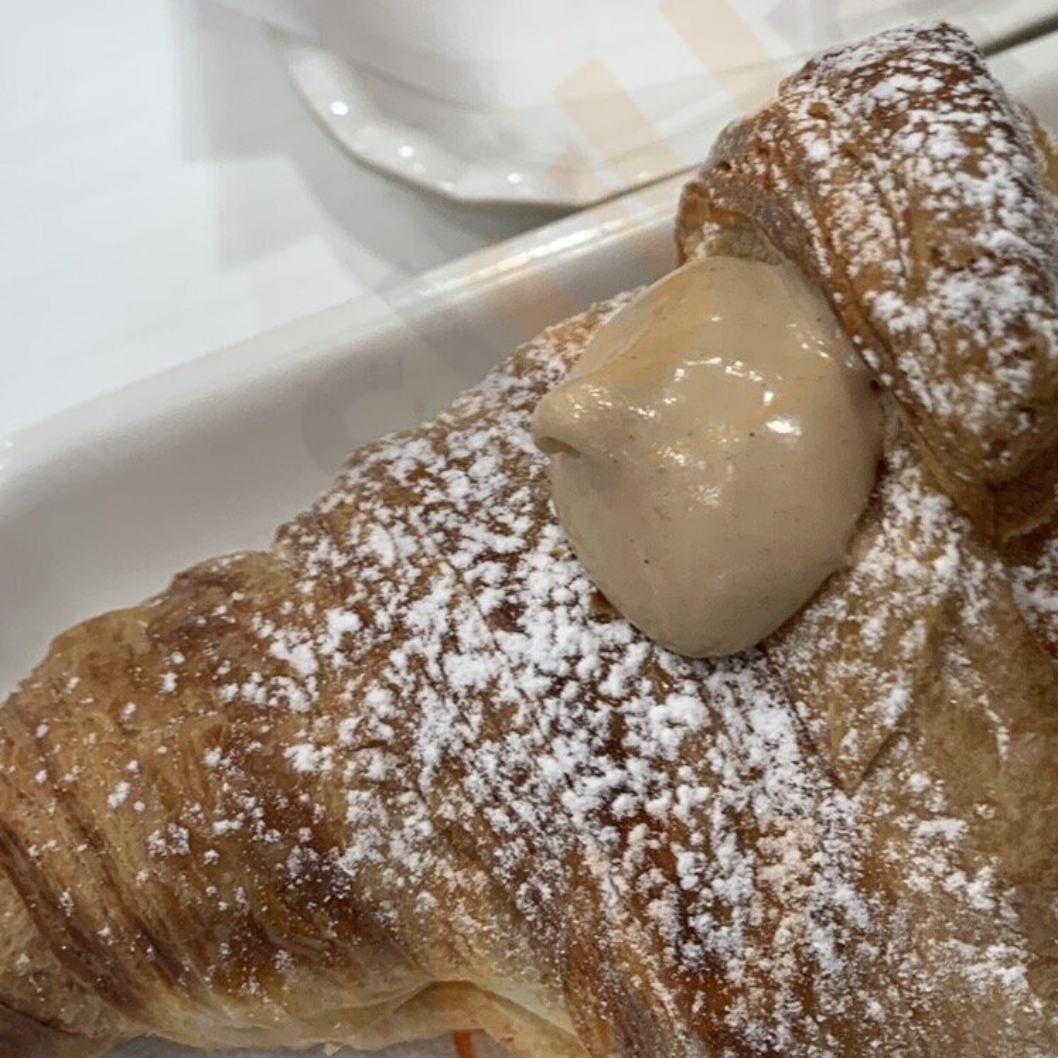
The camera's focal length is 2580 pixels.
In camera coordinates, the brown hazelnut cream filling @ (713, 453) has a depth of 20 centimetres.
A gripper closing on the brown hazelnut cream filling @ (713, 453) needs an opening of about 3 centimetres.
